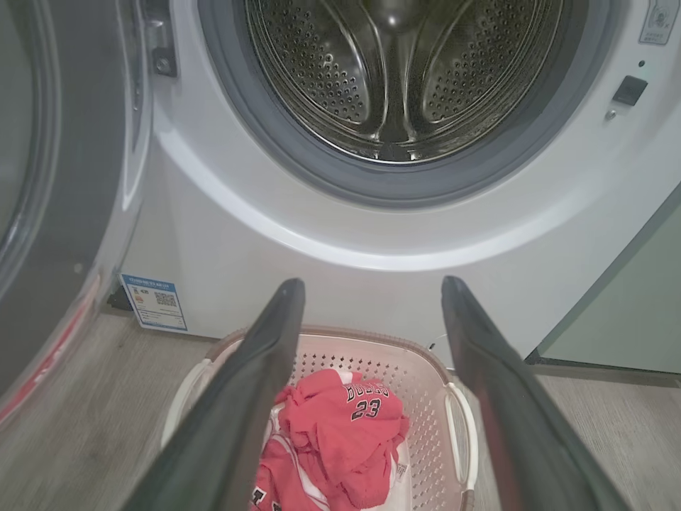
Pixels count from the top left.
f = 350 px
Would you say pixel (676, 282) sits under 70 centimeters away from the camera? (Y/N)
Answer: Y.
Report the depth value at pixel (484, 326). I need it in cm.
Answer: 7.6
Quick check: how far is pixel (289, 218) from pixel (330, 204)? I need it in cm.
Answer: 5.4
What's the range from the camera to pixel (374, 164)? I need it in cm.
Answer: 38.9
